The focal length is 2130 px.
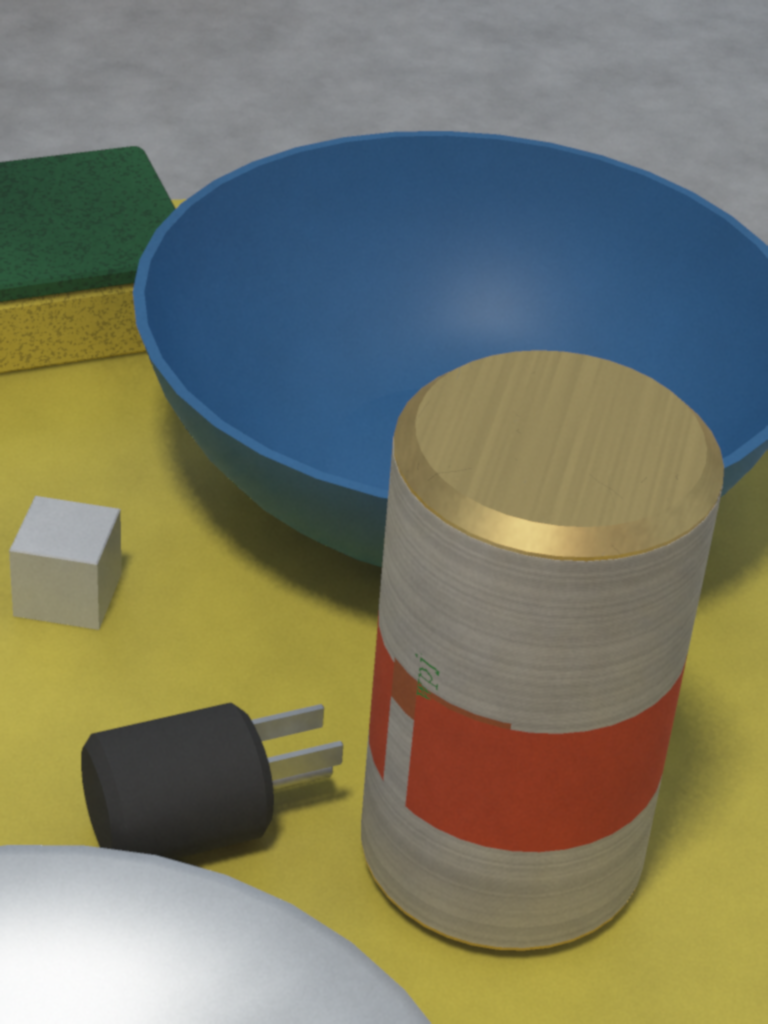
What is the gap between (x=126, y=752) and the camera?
474mm

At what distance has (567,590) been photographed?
0.40m

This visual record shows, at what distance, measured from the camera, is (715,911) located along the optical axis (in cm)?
48.8

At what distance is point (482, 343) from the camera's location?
64.4 centimetres

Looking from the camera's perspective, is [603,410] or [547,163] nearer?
[603,410]

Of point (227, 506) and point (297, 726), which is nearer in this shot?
point (297, 726)

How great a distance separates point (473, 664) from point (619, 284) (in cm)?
24.2

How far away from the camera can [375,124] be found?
2.18m

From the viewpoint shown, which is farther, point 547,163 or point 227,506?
point 547,163

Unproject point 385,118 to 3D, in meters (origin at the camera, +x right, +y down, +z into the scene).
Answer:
(0.002, -0.406, 2.193)

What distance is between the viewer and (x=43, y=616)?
548mm

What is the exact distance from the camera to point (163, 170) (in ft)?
6.83

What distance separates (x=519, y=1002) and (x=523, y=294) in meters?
0.25

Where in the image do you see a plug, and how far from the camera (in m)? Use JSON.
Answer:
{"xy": [195, 778], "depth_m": 0.473}

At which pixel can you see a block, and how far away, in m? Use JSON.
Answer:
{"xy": [66, 562], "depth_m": 0.535}

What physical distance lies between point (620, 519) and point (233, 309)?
23.7cm

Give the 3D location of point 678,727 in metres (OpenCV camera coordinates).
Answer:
(0.074, 0.054, 0.534)

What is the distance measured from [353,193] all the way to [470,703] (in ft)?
0.82

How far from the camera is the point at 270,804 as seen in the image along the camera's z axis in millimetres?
482
